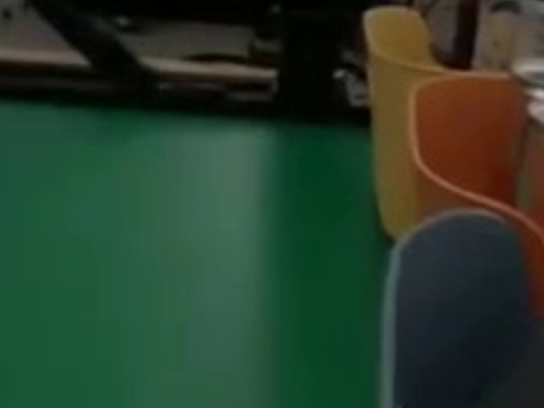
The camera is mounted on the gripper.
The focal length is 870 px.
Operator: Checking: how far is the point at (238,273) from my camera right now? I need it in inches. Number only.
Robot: 18.5
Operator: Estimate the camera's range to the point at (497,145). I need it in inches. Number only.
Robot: 17.7
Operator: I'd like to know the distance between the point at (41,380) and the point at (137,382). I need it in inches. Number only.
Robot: 1.5
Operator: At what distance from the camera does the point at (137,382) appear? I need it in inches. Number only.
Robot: 14.9
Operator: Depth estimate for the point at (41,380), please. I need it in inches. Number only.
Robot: 15.0
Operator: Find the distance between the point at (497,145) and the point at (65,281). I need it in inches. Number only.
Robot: 9.0
